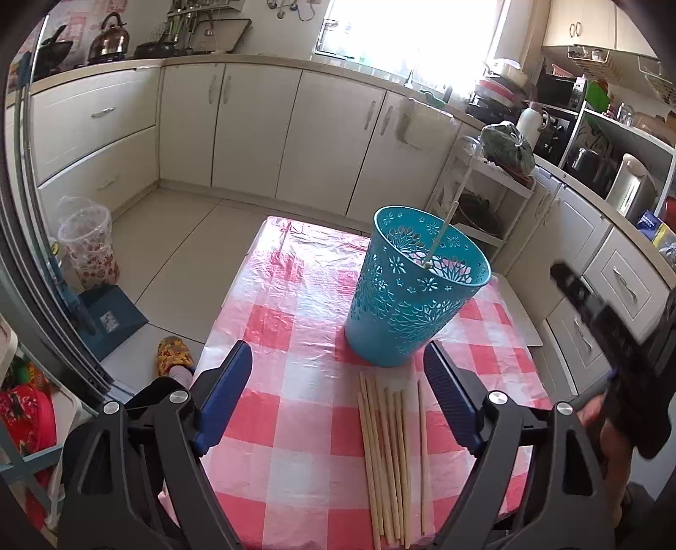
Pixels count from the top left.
Query: Which one is less deep in the scene, the spot at pixel column 159, row 228 or the spot at pixel column 380, row 285?
Result: the spot at pixel column 380, row 285
Query: Which one is less deep in the scene, the spot at pixel column 284, row 455 or the spot at pixel column 201, row 132?
Result: the spot at pixel column 284, row 455
Query: Which one is less deep in the scene, the spot at pixel column 352, row 110 or the spot at pixel column 343, row 202?
Result: the spot at pixel column 352, row 110
